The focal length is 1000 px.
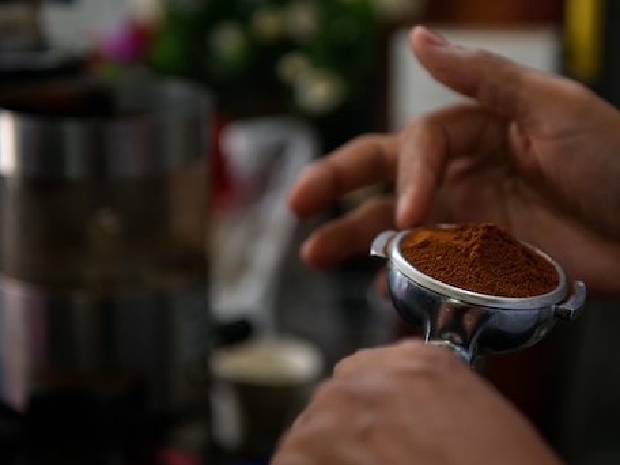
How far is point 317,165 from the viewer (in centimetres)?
82

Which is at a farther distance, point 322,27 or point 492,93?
point 322,27

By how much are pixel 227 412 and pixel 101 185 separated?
37 cm

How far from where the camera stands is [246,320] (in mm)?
989

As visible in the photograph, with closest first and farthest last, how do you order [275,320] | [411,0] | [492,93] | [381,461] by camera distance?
[381,461] → [492,93] → [275,320] → [411,0]

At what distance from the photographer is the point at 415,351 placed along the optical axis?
18.0 inches

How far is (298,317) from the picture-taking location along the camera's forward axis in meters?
1.37

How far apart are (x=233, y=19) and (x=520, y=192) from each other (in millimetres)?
1030

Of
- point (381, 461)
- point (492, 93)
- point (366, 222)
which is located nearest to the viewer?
point (381, 461)

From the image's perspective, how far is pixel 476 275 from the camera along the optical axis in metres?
0.49

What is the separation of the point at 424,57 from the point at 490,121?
0.12 m

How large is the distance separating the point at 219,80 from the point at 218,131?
0.30 m

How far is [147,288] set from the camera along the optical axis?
84cm

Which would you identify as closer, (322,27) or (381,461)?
(381,461)

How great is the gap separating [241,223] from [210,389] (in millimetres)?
604

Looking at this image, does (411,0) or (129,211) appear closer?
(129,211)

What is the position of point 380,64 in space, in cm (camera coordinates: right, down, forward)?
(12, -30, 177)

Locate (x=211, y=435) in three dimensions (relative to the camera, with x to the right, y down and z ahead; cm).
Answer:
(-9, 19, 93)

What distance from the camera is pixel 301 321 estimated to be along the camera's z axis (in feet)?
4.47

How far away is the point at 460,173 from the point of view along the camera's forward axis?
0.80 m

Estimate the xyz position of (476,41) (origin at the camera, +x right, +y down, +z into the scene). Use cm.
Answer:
(25, -28, 146)

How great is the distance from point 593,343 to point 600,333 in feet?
0.08

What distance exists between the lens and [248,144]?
1571 mm
